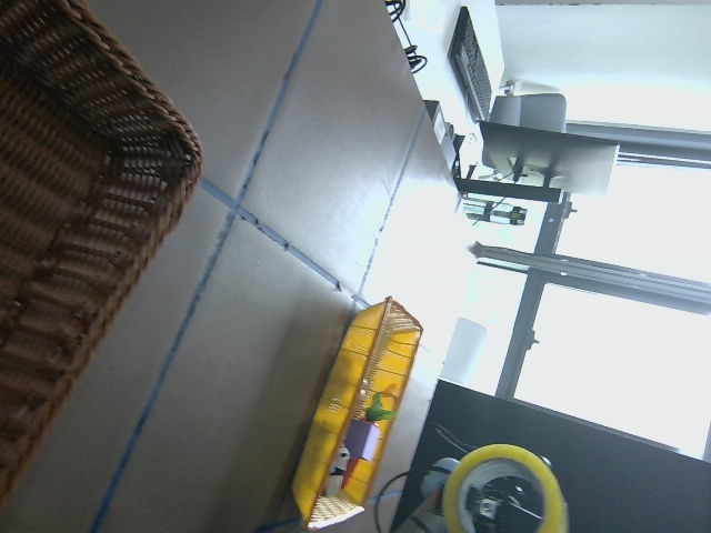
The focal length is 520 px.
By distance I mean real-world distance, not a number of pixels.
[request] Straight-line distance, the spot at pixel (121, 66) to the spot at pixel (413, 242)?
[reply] 85.4 cm
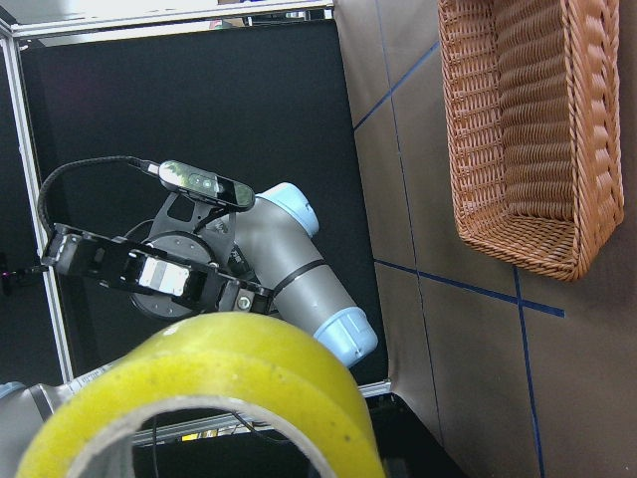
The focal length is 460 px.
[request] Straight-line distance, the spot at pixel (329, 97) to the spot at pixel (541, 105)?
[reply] 98.3 cm
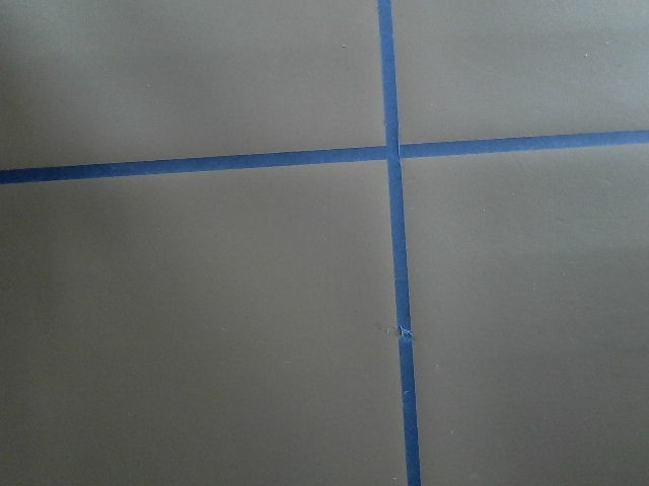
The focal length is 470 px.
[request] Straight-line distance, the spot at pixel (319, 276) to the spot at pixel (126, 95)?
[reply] 19.4 cm
